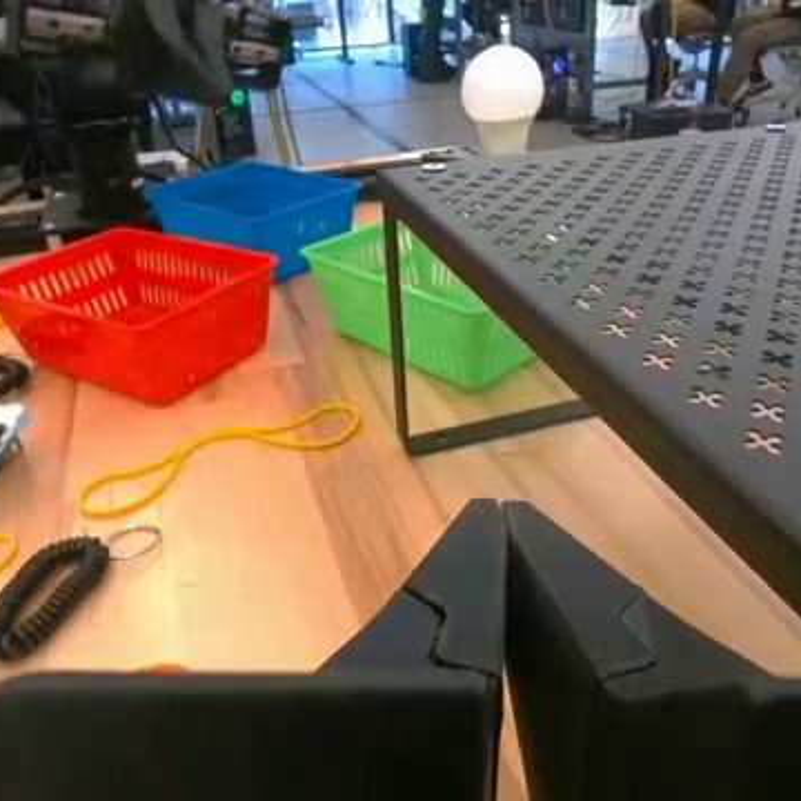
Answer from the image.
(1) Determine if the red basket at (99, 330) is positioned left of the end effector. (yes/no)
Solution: Yes
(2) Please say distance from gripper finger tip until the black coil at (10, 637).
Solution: The black coil at (10, 637) sits 236 millimetres from the gripper's fingertips.
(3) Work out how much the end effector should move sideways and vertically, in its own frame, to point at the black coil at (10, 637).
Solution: The in-plane displacement from the gripper axis to the black coil at (10, 637) amounts to 168 millimetres left and 116 millimetres down.
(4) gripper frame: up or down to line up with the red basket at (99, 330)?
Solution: In the end effector's frame, pointing straight at the red basket at (99, 330) requires the gripper to move down.
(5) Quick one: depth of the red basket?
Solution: Along the camera's viewing axis, the red basket is 387 millimetres out.
